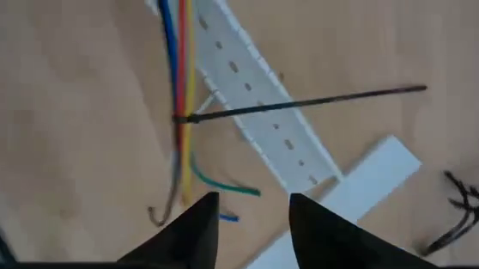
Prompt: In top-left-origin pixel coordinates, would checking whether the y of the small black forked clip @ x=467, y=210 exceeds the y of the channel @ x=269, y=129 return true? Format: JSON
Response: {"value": "yes"}

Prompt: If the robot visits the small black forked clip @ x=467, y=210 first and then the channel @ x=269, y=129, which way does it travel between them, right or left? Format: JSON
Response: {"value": "left"}

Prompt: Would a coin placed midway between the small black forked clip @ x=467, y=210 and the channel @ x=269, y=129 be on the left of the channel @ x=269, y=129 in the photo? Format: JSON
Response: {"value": "no"}

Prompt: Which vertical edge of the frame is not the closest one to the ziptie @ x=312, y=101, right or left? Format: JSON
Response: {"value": "left"}

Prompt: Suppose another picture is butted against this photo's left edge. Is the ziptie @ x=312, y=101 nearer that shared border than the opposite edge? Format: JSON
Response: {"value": "no"}

